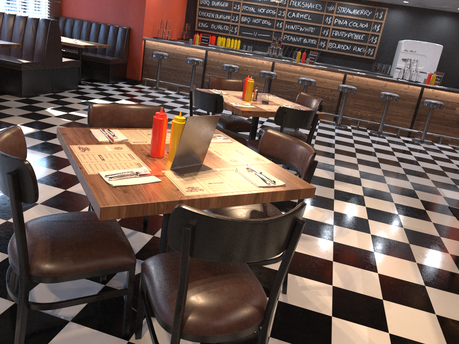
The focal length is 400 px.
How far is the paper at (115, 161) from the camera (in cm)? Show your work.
Endpoints: (71, 145), (149, 173)
Actual span ~ 36.8 cm
Span in pixels = sqrt((149 - 71)**2 + (173 - 145)**2) = 83 px
Depth = focal length * actual span / span in pixels = 400 * 36.8 / 83 = 177.3 cm
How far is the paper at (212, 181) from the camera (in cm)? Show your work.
Endpoints: (162, 171), (262, 189)
Actual span ~ 43.0 cm
Span in pixels = sqrt((262 - 162)**2 + (189 - 171)**2) = 102 px
Depth = focal length * actual span / span in pixels = 400 * 43.0 / 102 = 168.6 cm
